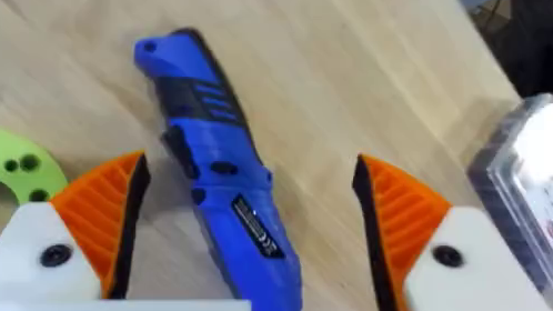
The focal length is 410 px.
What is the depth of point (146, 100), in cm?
27.2
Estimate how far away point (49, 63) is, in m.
0.246
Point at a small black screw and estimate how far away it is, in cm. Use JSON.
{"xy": [56, 256], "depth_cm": 12.1}
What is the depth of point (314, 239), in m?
0.329
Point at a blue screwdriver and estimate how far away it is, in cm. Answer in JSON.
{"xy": [209, 141], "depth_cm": 23.2}
